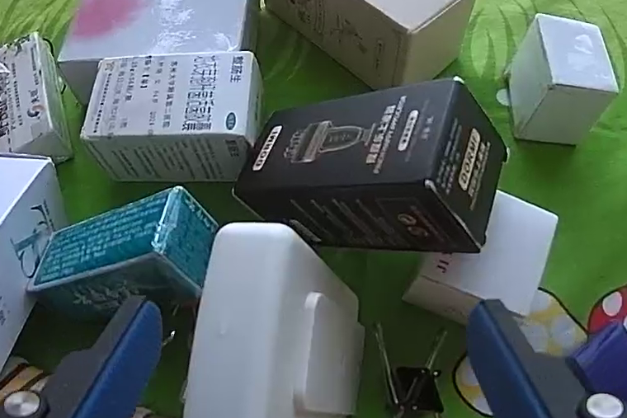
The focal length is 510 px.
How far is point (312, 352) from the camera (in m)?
0.129
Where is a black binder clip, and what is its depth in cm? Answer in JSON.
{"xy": [410, 382], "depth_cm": 15.7}
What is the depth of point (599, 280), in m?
0.193
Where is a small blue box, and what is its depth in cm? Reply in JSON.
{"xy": [624, 362], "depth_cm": 15.6}
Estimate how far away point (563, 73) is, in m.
0.188
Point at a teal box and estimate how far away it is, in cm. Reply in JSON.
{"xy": [117, 251], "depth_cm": 15.3}
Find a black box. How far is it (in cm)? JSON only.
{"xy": [374, 166], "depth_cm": 14.3}
